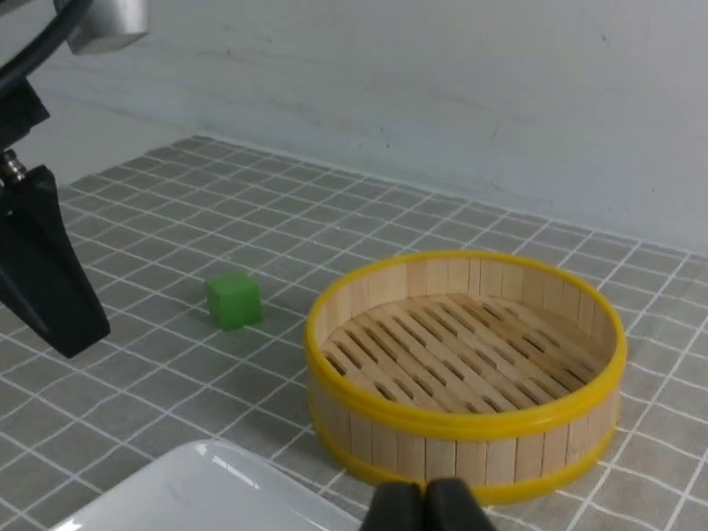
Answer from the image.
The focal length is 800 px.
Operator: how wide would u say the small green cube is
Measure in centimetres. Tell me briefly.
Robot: About 4.7 cm, judging by the image.
